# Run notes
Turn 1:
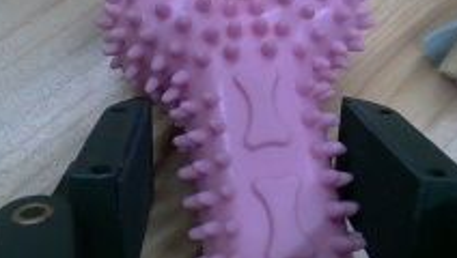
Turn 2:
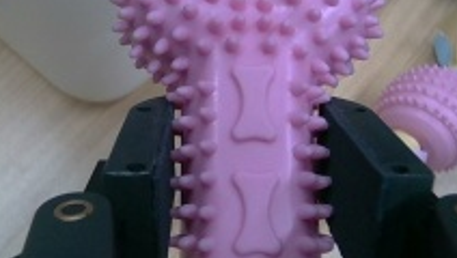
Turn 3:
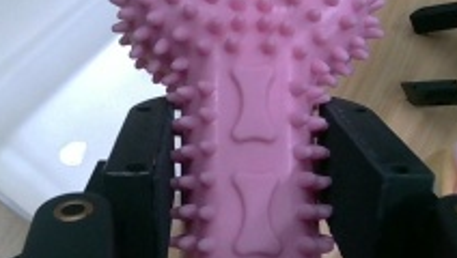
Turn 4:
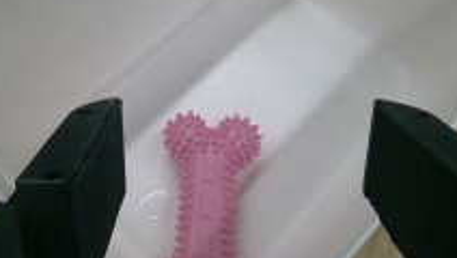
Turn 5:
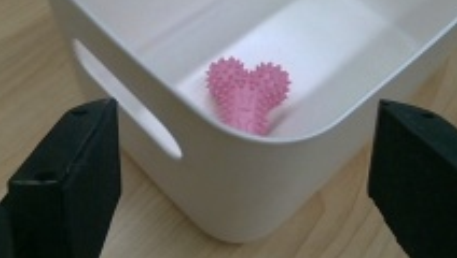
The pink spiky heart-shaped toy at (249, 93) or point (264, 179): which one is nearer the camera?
point (264, 179)
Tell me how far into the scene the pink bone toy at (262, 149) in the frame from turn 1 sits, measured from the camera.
~7.5 centimetres
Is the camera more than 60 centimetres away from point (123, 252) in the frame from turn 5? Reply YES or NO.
NO
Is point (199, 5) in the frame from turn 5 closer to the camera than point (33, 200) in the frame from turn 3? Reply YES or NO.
NO
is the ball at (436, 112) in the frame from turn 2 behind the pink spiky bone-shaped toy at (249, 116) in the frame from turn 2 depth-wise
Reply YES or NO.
YES
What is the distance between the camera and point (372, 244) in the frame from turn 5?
~30.3 centimetres
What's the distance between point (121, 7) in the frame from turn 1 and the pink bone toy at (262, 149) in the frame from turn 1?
~3.7 centimetres
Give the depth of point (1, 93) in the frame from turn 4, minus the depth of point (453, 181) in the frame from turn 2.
-5.4 centimetres
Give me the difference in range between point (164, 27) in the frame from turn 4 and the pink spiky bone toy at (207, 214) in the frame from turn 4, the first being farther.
~6.6 centimetres
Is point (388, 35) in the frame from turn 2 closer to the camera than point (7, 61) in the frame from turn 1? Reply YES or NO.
NO
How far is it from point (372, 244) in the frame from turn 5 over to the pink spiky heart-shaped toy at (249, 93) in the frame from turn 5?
~12.3 centimetres
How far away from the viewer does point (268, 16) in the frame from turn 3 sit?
~8.7 centimetres
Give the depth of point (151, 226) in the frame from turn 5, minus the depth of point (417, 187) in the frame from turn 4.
20.8 centimetres
